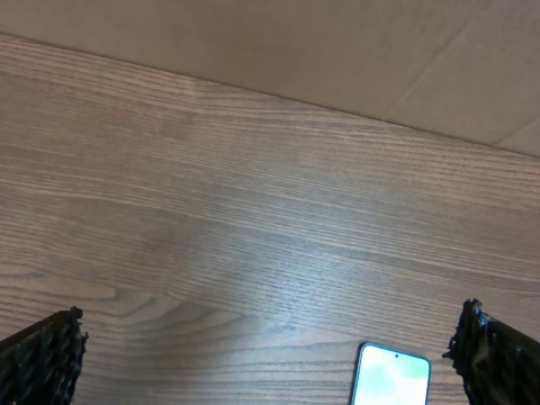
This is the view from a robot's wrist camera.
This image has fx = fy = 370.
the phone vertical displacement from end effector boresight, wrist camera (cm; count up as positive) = -24.6
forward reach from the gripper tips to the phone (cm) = 18.8
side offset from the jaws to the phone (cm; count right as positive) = +13.9
